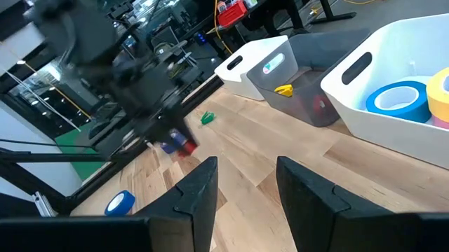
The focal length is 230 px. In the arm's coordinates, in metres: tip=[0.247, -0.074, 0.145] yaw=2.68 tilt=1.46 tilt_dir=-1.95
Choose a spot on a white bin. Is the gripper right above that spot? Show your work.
White bin: at (407, 45)
Going straight down, the gripper lands: below the picture
Error right in the picture: about 0.189 m
Error up in the picture: about 0.208 m
Picture right, in the arm's axes = (cos(yaw), sin(yaw)) = (cos(2.68), sin(2.68)) = (-0.895, 0.445)
Picture up, in the arm's axes = (-sin(yaw), cos(yaw)) = (-0.445, -0.895)
Move = error right * picture right + error up * picture up = 0.189 * (-0.895, 0.445) + 0.208 * (-0.445, -0.895) = (-0.262, -0.102) m
New position = tip + move = (0.247, -0.074) + (-0.262, -0.102) = (-0.015, -0.176) m
Length of the move = sqrt((-0.262)^2 + (-0.102)^2) = 0.281 m
Lined up (within 0.02 m)? 0.281 >= 0.02, so no
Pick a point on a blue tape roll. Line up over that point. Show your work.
Blue tape roll: at (398, 101)
Going straight down, the gripper lands: below the picture
Error right in the picture: about 0.138 m
Error up in the picture: about 0.159 m
Picture right, in the arm's axes = (cos(yaw), sin(yaw)) = (cos(2.68), sin(2.68)) = (-0.895, 0.445)
Picture up, in the arm's axes = (-sin(yaw), cos(yaw)) = (-0.445, -0.895)
Move = error right * picture right + error up * picture up = 0.138 * (-0.895, 0.445) + 0.159 * (-0.445, -0.895) = (-0.194, -0.081) m
New position = tip + move = (0.247, -0.074) + (-0.194, -0.081) = (0.053, -0.155) m
Length of the move = sqrt((-0.194)^2 + (-0.081)^2) = 0.210 m
Already lined up (within 0.02 m)? 0.210 >= 0.02, so no
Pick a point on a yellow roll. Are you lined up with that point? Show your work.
Yellow roll: at (437, 89)
Going straight down, the gripper lands: below the picture
Error right in the picture: about 0.147 m
Error up in the picture: about 0.108 m
Picture right, in the arm's axes = (cos(yaw), sin(yaw)) = (cos(2.68), sin(2.68)) = (-0.895, 0.445)
Picture up, in the arm's axes = (-sin(yaw), cos(yaw)) = (-0.445, -0.895)
Move = error right * picture right + error up * picture up = 0.147 * (-0.895, 0.445) + 0.108 * (-0.445, -0.895) = (-0.180, -0.031) m
New position = tip + move = (0.247, -0.074) + (-0.180, -0.031) = (0.067, -0.105) m
Length of the move = sqrt((-0.180)^2 + (-0.031)^2) = 0.183 m
Lined up (within 0.02 m)? 0.183 >= 0.02, so no
